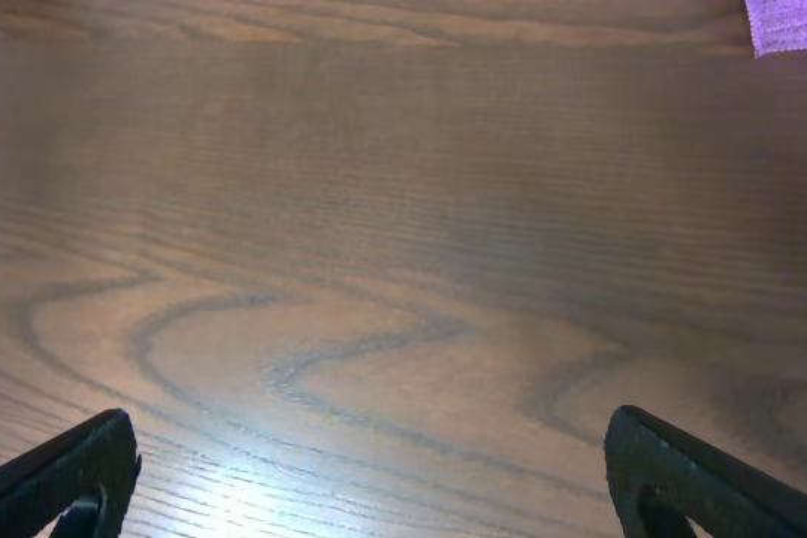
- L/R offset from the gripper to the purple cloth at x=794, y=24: Right: 22.8 cm
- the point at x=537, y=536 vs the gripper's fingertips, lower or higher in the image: Lower
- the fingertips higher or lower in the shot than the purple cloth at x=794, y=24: Lower
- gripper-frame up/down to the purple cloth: Up: 8.2 cm
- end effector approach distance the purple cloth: 21.7 cm
